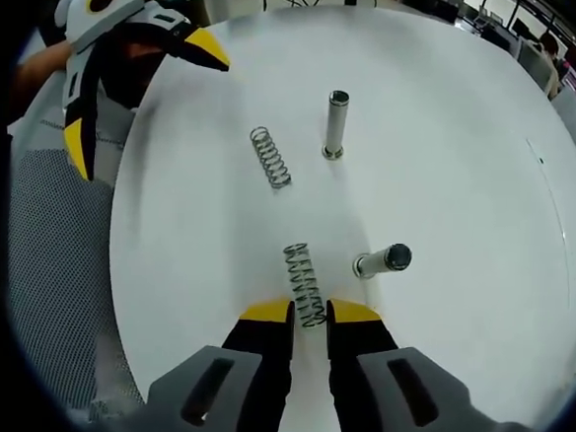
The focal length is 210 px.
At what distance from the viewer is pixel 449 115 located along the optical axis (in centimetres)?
15.9

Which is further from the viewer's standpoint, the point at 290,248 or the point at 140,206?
the point at 140,206

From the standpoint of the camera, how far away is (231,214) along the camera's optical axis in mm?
147

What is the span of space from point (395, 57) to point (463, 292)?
0.291 metres

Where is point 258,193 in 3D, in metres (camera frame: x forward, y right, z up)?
(0.150, -0.021, 0.016)

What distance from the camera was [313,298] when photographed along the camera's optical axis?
123 millimetres

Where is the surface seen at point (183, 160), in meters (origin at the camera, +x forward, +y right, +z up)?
(0.169, -0.095, 0.050)

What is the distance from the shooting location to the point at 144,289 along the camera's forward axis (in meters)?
0.137

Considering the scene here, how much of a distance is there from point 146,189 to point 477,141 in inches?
13.57

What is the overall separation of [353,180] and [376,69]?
16.4 centimetres

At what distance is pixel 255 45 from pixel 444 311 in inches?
14.68

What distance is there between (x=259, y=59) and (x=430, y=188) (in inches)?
9.59

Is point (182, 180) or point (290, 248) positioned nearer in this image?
point (290, 248)

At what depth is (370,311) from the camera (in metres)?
0.085

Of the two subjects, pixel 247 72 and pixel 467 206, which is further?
pixel 247 72

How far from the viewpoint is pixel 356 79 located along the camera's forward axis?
182 millimetres

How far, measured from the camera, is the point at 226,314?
126mm

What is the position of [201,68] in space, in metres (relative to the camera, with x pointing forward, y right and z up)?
(0.222, -0.126, 0.204)

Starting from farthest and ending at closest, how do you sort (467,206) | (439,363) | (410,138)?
(410,138), (467,206), (439,363)

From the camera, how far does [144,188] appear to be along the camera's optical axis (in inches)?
6.54

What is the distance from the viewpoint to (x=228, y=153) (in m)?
0.165

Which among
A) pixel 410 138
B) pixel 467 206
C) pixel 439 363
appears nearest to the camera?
pixel 439 363

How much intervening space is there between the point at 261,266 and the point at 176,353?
0.102 metres
